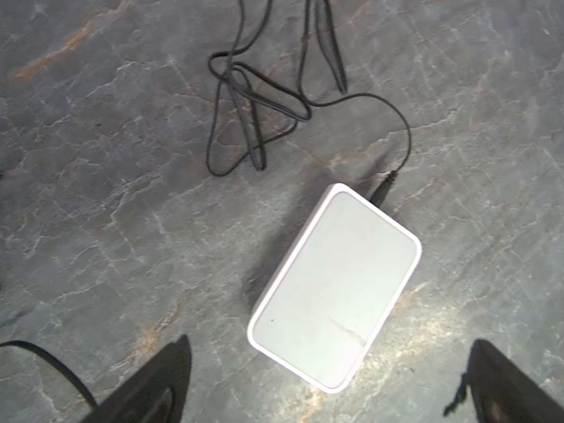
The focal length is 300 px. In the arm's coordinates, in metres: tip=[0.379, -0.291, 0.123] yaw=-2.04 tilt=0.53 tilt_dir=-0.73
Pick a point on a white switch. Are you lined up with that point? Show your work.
White switch: pixel (335, 285)
Spot straight below the gripper: (296, 287)
Error right in the picture ≈ 0.025 m
Error up in the picture ≈ 0.000 m
Picture right, in the arm's axes = (cos(yaw), sin(yaw)) = (cos(-2.04), sin(-2.04)) = (-0.452, -0.892)
Picture up, in the arm's axes = (-sin(yaw), cos(yaw)) = (0.892, -0.452)
Move = error right × picture right + error up × picture up = 0.025 × (-0.452, -0.892) + 0.000 × (0.892, -0.452) = (-0.011, -0.022) m
Target = tip + move = (0.379, -0.291) + (-0.011, -0.022) = (0.368, -0.313) m
Length of the move = √((-0.011)² + (-0.022)²) = 0.025 m
Lined up (within 0.02 m)? 0.025 ≥ 0.02, so no
